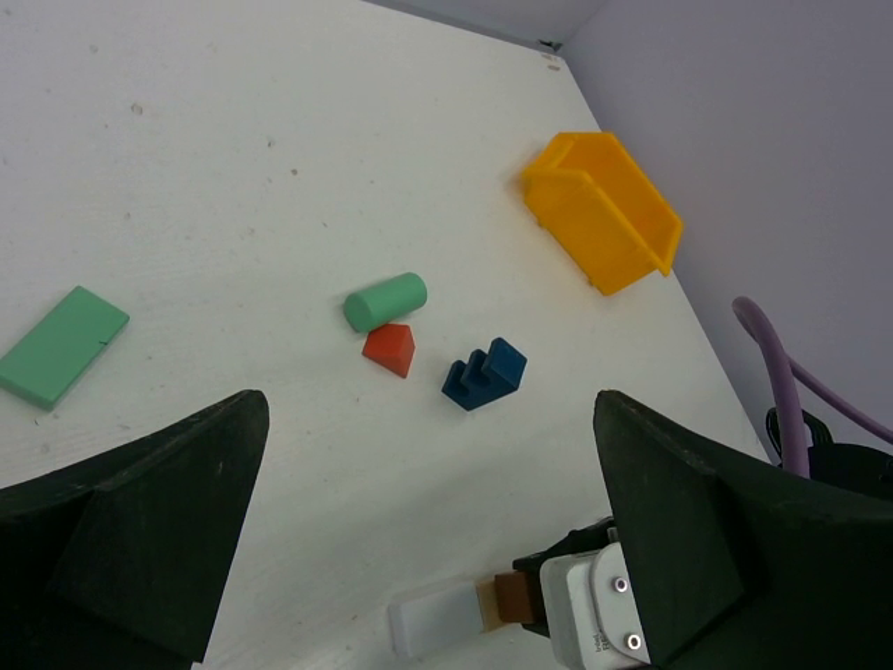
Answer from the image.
What direction, left or right, puts the gripper in line with the blue block?
[A] left
[B] right
Answer:
B
how far in front of the tool tip is the blue block, along the approach
[A] 0.17 m
[B] 0.36 m
Answer:
A
